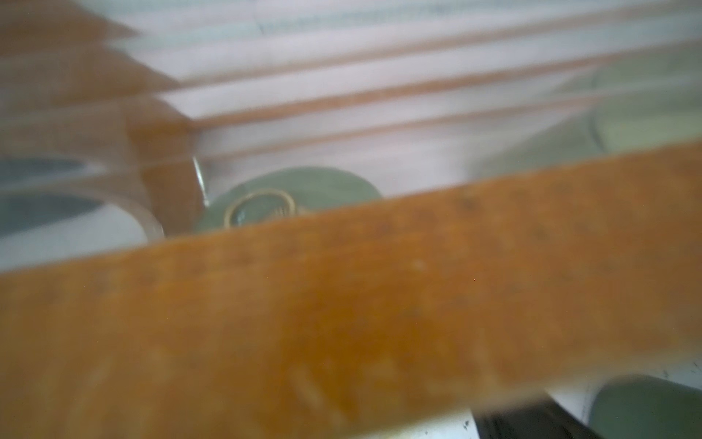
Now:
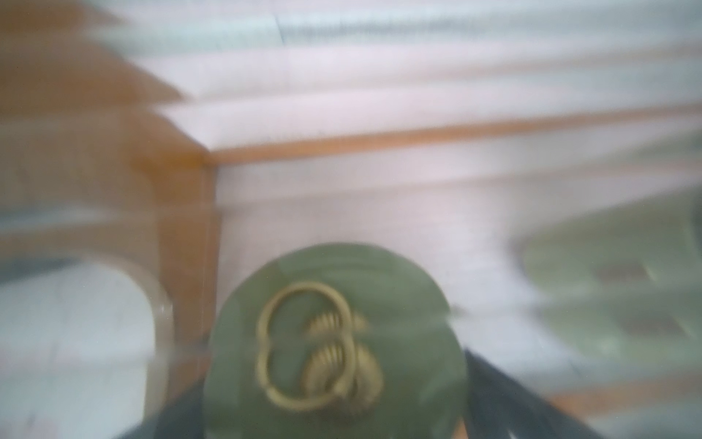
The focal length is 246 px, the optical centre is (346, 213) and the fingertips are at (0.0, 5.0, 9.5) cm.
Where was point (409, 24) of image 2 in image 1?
[378, 12]
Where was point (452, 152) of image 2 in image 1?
[420, 102]
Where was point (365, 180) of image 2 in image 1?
[338, 129]
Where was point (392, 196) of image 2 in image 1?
[364, 139]
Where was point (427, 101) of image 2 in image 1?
[396, 63]
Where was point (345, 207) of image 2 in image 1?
[319, 150]
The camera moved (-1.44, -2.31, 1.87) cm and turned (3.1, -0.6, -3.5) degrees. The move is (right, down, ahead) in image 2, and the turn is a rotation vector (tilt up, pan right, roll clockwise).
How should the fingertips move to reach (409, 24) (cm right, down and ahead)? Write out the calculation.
In image 1: (378, 12)
Lens distortion: small
Corrected for the turn = (378, 12) rotated by (-3.1, 0.6, 3.5) degrees = (391, 35)
Shift in x = 391 - 409 = -18 px
Pixels from centre = 391 - 346 = 45 px
Depth = (focal length · move right - pixels from centre · move ahead) / shift = (246 · (-1.44) - 45 · 1.87) / (-18) = (-354.24 - 84.15) / (-18) = -438.39 / (-18) = 24.4 cm
Right of the camera ≈ 6.3 cm
Down from the camera ≈ -17.6 cm
From the fingertips = (right, down, depth) - fingertips = (6.3, -17.6, 24.4) - (0.0, 5.0, 9.5) = (6.3, -22.6, 14.9) cm
Would the fingertips close on that exact spot? no
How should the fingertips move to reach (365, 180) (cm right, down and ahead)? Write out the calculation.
In image 1: (338, 129)
Lens distortion: small, but non-square pixels can throw off triangulation
Estimated depth ≈ 18.2 cm
Right of the camera = (x - centre x) · depth / focal length = (365 - 346) · 18.2 / 246 = 1.4 cm
Down from the camera = (y - centre y) · depth / focal length = (180 - 213) · 18.2 / 246 = -2.4 cm
From the fingertips = (right, down, depth) - fingertips = (1.4, -2.4, 18.2) - (0.0, 5.0, 9.5) = (1.4, -7.4, 8.7) cm
Would the fingertips close on that exact spot? no
